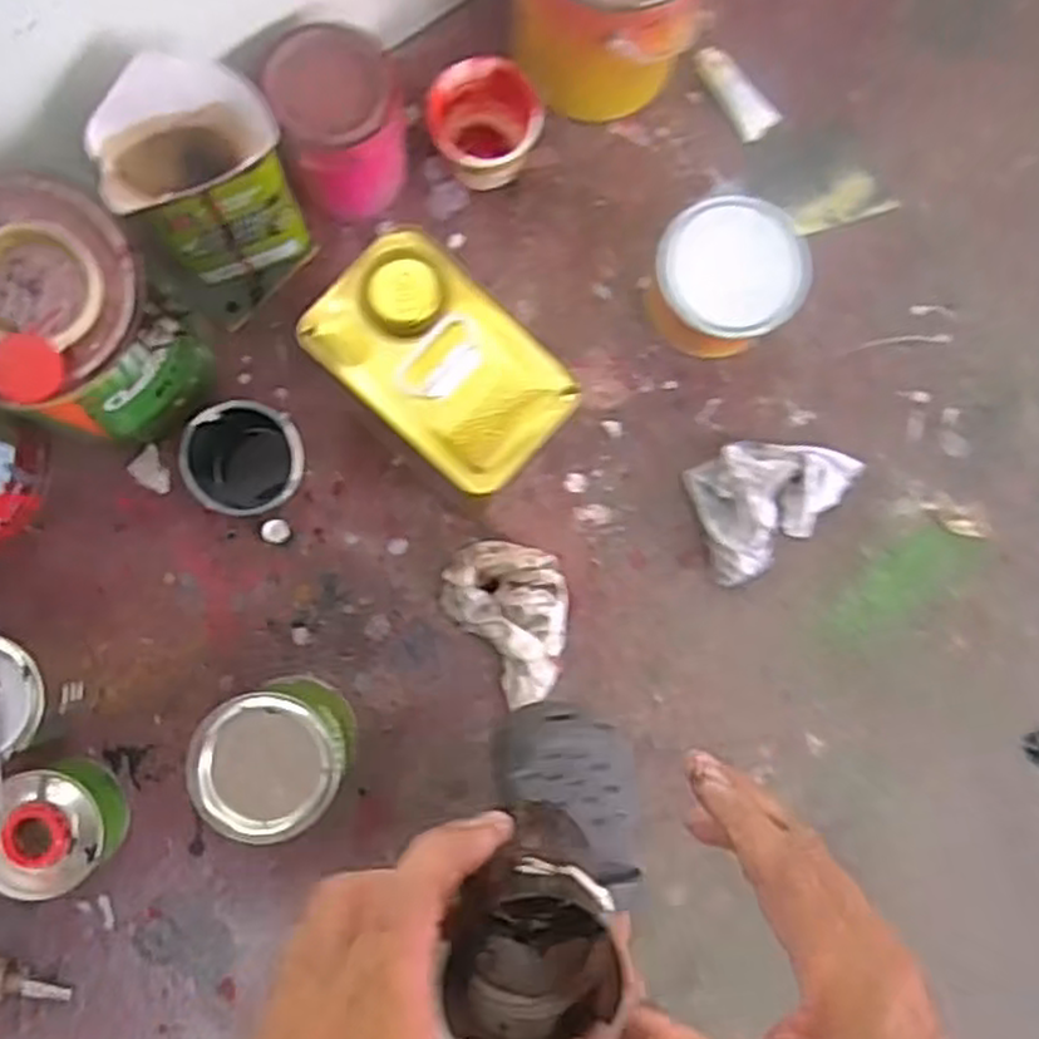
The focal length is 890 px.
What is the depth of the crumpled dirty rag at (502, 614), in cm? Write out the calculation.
Endpoints: (509, 541), (509, 710)
Real size ≈ 15.0 cm
Size in the image = 710 - 541 = 169 px
Depth = focal length · real size / size in the image = 890 · 15.0 / 169 = 79.0 cm
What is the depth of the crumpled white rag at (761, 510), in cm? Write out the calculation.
Endpoints: (709, 566), (863, 464)
Real size ≈ 17.1 cm
Size in the image = √((863 - 709)² + (566 - 464)²) = 185 px
Depth = focal length · real size / size in the image = 890 · 17.1 / 185 = 82.3 cm
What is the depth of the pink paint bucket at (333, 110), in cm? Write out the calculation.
Endpoints: (303, 25), (378, 217)
Real size ≈ 18.0 cm
Size in the image = √((378 - 303)² + (217 - 25)²) = 206 px
Depth = focal length · real size / size in the image = 890 · 18.0 / 206 = 77.8 cm
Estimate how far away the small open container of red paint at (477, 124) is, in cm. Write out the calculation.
Endpoints: (484, 56), (484, 191)
Real size ≈ 12.5 cm
Size in the image = 191 - 56 = 135 px
Depth = focal length · real size / size in the image = 890 · 12.5 / 135 = 82.4 cm
